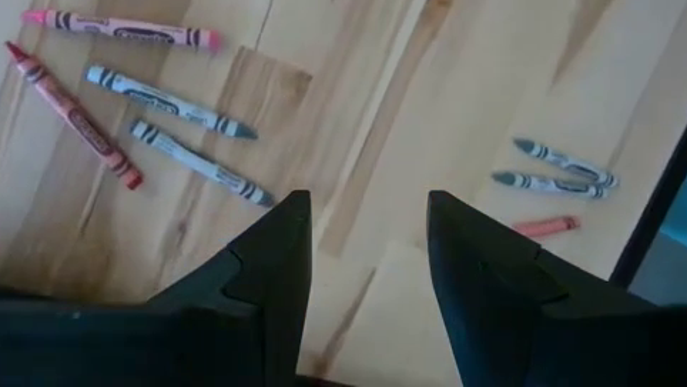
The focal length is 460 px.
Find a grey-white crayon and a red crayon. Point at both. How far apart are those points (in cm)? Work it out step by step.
Grey-white crayon: pixel (103, 74), depth: about 23.0 cm
Red crayon: pixel (36, 73), depth: about 22.3 cm
Offset across the image: about 3.0 cm
Depth offset = 23.0 - 22.3 = 0.7 cm
Total distance = sqrt(offset across the image^2 + depth offset^2) = sqrt(3.0^2 + 0.7^2) = 3.1 cm
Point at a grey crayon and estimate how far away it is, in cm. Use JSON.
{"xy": [536, 150], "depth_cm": 30.8}
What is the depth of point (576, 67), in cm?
30.3
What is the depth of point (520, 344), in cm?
6.4
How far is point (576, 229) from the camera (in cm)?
33.1
